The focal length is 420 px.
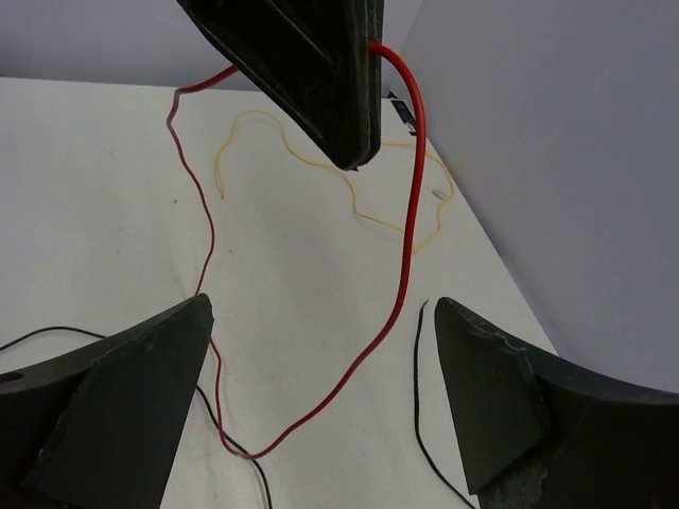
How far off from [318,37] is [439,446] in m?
0.465

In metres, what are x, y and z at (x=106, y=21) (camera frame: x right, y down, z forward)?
(-0.353, -0.361, 0.621)

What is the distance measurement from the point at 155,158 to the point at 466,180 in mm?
523

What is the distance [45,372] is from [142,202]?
0.522m

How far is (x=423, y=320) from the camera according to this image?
575 millimetres

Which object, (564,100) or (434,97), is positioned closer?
(564,100)

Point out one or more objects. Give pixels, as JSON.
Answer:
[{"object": "yellow cable", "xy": [282, 130]}]

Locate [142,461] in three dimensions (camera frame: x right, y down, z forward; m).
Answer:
(-0.047, 0.048, 0.098)

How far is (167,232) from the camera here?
53.1 centimetres

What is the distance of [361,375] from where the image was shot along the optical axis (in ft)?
1.649

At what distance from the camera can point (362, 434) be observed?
46.3 centimetres

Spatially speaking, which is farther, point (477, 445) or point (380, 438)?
point (380, 438)

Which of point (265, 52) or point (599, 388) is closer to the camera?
point (599, 388)

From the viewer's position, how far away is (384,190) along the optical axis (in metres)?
0.703

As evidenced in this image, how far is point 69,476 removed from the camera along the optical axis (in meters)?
0.072

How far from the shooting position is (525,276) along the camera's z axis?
0.666 m

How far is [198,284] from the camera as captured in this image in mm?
504

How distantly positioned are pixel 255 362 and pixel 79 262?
0.234 m
